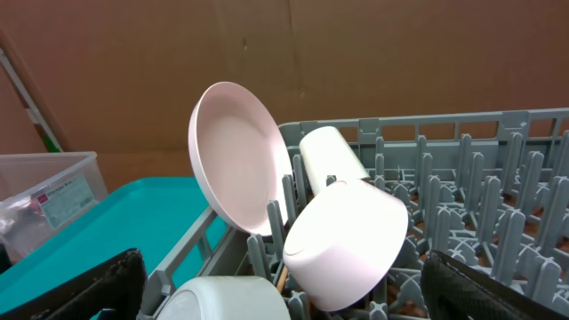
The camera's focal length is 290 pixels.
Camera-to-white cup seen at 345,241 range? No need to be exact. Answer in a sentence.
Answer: The depth is 20 centimetres.
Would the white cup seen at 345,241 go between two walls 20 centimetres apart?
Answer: yes
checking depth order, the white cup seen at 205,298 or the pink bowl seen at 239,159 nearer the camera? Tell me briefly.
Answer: The white cup, I think.
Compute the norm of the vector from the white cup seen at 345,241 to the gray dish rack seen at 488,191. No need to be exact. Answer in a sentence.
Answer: My estimate is 17 centimetres.
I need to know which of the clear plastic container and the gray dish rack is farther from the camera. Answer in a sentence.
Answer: It's the clear plastic container.
